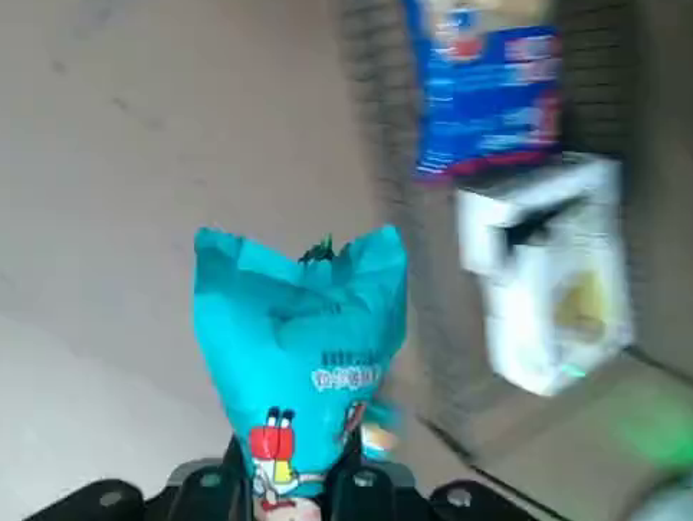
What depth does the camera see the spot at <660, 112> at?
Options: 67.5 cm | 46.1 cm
46.1 cm
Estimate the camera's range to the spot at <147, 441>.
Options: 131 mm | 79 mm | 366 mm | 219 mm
366 mm
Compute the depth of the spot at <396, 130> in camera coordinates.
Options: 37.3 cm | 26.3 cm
37.3 cm
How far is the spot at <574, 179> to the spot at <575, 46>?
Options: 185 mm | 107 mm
107 mm
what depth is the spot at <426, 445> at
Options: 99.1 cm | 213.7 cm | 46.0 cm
46.0 cm
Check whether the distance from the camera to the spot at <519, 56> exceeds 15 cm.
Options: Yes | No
Yes
